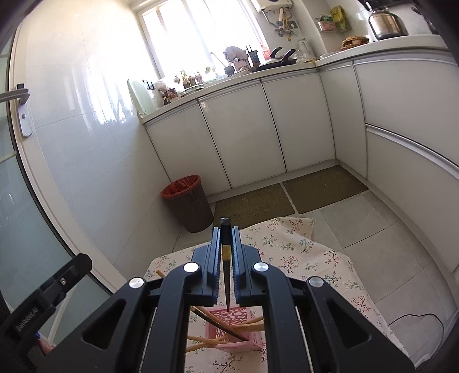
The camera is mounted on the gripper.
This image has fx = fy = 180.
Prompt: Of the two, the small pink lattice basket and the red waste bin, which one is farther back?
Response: red waste bin

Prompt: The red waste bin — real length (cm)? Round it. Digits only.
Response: 36

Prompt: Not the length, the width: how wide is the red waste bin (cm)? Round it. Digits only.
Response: 22

